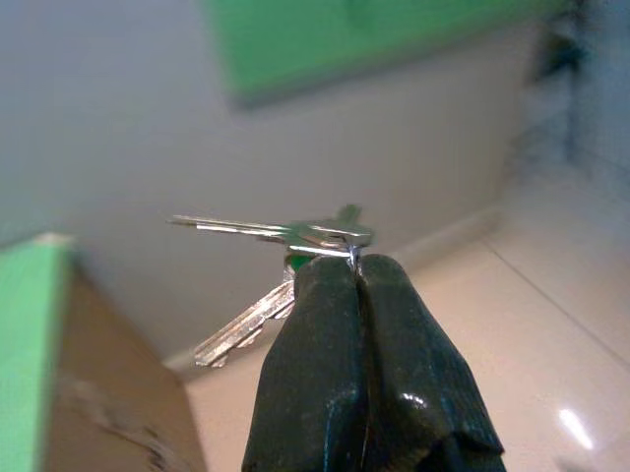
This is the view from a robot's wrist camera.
Operator: What's the 3D distance the spot at <414, 211> to the spot at <470, 380>? Round it.
Robot: 80 cm
Operator: between the spot at <476, 204> and the spot at <54, 324> which is further from camera
Robot: the spot at <476, 204>
Operator: What's the depth of the spot at <470, 380> in this frame? Round it.
Robot: 6 cm
Operator: How far away does the spot at <565, 279> sit from the point where this was shot? Round it.
Robot: 96 cm
Operator: Could you tell me how far apart the spot at <57, 367> and the spot at <476, 204> really are? Round it.
Robot: 82 cm
Operator: Is the spot at <57, 367> less than 70 cm away from where the picture was taken? (Y/N)
Robot: Y
Operator: Let me know the depth of the spot at <414, 211>. Round it.
Robot: 84 cm
Operator: Q: distance between the spot at <136, 48> and the spot at <54, 324>? Round it.
Robot: 34 cm
